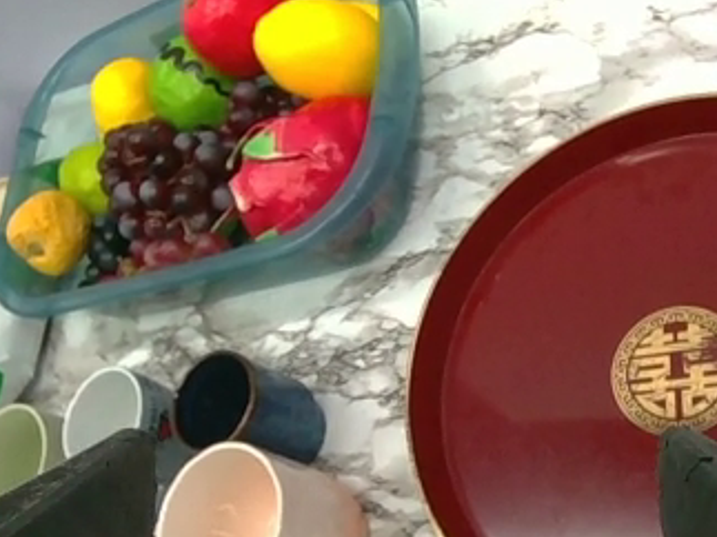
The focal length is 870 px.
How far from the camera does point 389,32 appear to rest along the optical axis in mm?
550

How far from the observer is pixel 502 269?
0.521 m

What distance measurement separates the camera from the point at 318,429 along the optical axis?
0.546 metres

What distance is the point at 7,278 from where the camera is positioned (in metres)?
0.683

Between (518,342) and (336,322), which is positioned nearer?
(518,342)

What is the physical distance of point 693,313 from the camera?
0.443m

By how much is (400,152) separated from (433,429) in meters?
0.164

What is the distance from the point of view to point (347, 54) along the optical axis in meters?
0.556

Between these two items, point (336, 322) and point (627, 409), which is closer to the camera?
point (627, 409)

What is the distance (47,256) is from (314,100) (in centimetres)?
25.0

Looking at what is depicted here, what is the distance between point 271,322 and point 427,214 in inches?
5.35

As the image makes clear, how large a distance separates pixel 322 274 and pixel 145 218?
12.3 centimetres

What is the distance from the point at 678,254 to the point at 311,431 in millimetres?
243

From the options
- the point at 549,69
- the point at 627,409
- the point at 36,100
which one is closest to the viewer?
the point at 627,409

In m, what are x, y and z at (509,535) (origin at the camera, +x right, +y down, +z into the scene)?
(0.080, 0.143, 0.451)

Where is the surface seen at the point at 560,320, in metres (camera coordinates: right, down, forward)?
(0.115, 0.030, 0.486)

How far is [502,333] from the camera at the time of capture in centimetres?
50.4

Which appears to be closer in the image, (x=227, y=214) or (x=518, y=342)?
(x=518, y=342)

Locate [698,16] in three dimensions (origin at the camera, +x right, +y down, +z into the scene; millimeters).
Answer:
(205, -152, 520)

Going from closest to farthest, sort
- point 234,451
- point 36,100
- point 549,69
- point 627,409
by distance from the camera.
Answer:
point 627,409
point 234,451
point 549,69
point 36,100

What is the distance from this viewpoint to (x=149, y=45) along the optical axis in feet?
2.394

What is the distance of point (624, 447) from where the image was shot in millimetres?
435

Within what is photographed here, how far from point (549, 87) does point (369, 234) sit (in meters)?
0.149
